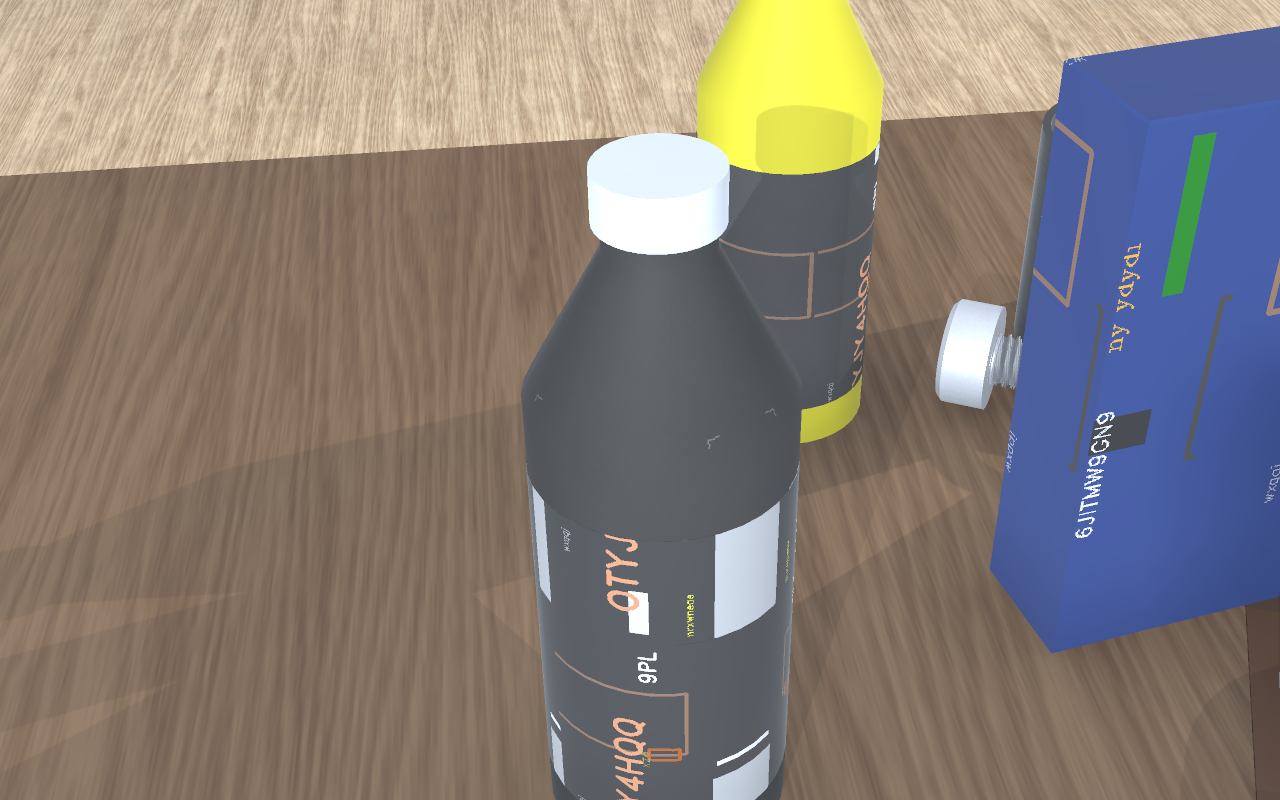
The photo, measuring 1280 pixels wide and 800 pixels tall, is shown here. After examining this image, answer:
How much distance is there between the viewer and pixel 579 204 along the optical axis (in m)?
0.710

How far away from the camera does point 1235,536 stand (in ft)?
1.535

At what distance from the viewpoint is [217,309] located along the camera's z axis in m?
0.644

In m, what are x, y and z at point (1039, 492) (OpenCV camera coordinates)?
(0.117, 0.027, 0.461)

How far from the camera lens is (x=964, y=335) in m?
0.556

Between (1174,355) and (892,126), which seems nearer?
(1174,355)

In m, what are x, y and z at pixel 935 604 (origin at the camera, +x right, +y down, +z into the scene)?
(0.093, 0.064, 0.494)

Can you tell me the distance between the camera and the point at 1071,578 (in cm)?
45.6

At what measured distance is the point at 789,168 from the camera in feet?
1.636

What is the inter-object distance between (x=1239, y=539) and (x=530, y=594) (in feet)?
0.712

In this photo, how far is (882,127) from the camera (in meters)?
0.767

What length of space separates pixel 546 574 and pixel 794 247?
181 mm

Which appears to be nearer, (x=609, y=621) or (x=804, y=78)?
(x=609, y=621)

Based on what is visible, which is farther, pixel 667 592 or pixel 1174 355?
pixel 1174 355

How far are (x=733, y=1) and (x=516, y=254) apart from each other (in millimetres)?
2360

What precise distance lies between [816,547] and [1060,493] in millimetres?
95

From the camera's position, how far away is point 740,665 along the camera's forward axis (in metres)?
0.379
